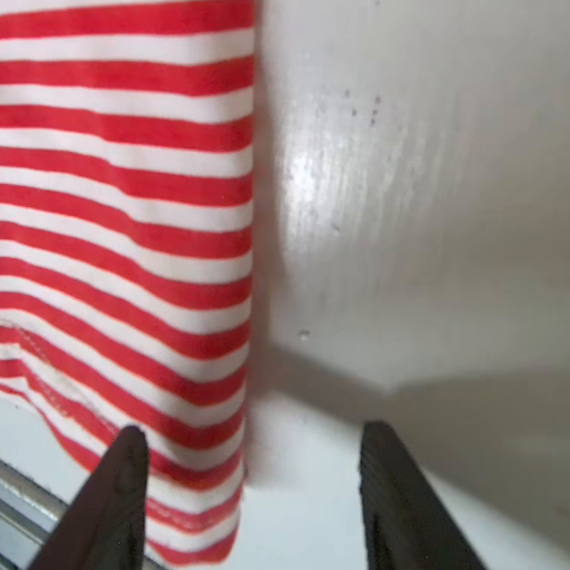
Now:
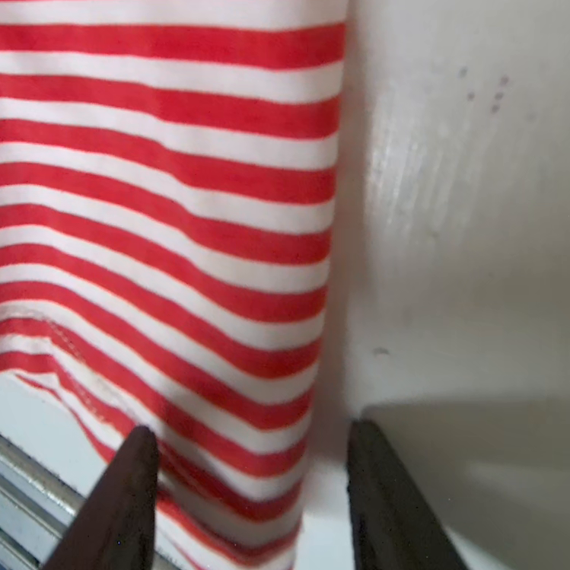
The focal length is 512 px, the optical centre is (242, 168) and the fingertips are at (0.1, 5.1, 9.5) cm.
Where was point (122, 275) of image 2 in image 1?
[80, 280]
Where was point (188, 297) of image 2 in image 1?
[137, 295]
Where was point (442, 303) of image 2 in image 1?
[349, 286]
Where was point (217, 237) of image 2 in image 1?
[157, 239]
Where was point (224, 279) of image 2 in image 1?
[165, 276]
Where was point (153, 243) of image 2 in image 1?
[105, 249]
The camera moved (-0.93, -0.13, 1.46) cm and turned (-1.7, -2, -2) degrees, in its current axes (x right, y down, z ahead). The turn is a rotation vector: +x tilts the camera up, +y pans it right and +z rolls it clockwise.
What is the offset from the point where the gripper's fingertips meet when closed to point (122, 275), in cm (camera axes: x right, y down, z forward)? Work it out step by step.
Same point in image 1: (80, 280)
Lens distortion: small
Corrected for the turn = (80, 280) rotated by (1.7, 2, 2) degrees = (97, 258)
Disparity in x = 97 - 122 = -25 px
Pixels from centre = 97 - 242 = -145 px
Depth = (focal length × move right - pixels from centre × move ahead) / disparity = (512 × (-0.93) - (-145) × 1.46) / (-25) = (-476.16 - (-211.7)) / (-25) = -264.46 / (-25) = 10.6 cm
Right of the camera = (x - centre x) × depth / focal length = (122 - 242) × 10.6 / 512 = -2.5 cm
Down from the camera = (y - centre y) × depth / focal length = (275 - 168) × 10.6 / 512 = 2.2 cm
From the fingertips = (right, down, depth) - fingertips = (-2.5, 2.2, 10.6) - (0.1, 5.1, 9.5) = (-2.6, -2.9, 1.1) cm
Would closing now pinch that exact spot? no
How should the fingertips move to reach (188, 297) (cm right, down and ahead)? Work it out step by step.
Same point in image 1: (137, 295)
Lens distortion: small
Corrected for the turn = (137, 295) rotated by (1.7, 2, 2) degrees = (152, 275)
Disparity in x = 152 - 188 = -36 px
Pixels from centre = 152 - 242 = -90 px
Depth = (focal length × move right - pixels from centre × move ahead) / disparity = (512 × (-0.93) - (-90) × 1.46) / (-36) = (-476.16 - (-131.4)) / (-36) = -344.76 / (-36) = 9.6 cm
Right of the camera = (x - centre x) × depth / focal length = (188 - 242) × 9.6 / 512 = -1.0 cm
Down from the camera = (y - centre y) × depth / focal length = (297 - 168) × 9.6 / 512 = 2.4 cm
From the fingertips = (right, down, depth) - fingertips = (-1.0, 2.4, 9.6) - (0.1, 5.1, 9.5) = (-1.1, -2.7, 0.1) cm
Would closing now pinch that exact spot? no
